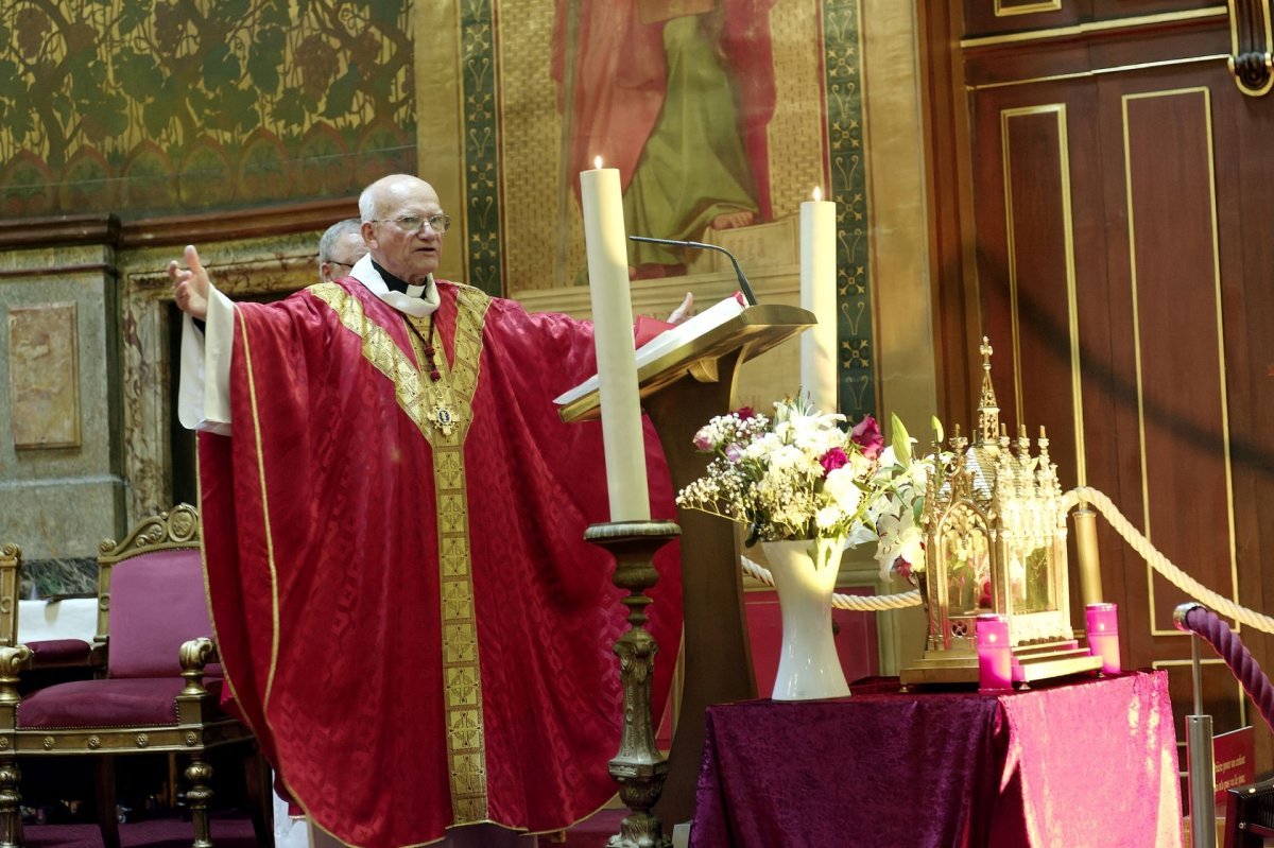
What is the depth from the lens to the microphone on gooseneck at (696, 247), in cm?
307.8
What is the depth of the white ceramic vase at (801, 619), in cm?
273.2
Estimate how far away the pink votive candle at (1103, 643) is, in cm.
291.6
